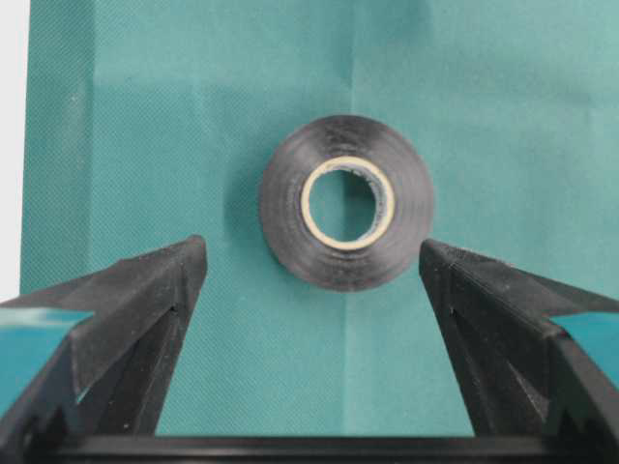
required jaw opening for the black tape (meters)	0.069
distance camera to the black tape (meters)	0.246
